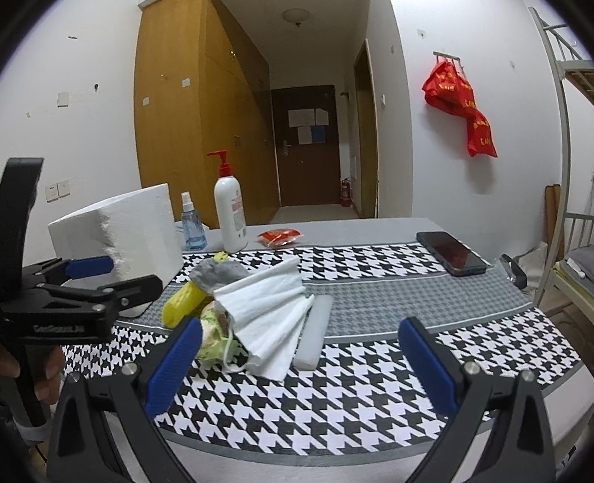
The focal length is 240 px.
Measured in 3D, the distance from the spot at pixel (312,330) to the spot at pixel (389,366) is 0.09 metres.
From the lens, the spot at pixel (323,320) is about 0.24 metres away.
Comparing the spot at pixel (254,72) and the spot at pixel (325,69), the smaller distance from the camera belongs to the spot at pixel (254,72).
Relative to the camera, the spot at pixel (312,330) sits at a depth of 0.23 metres.
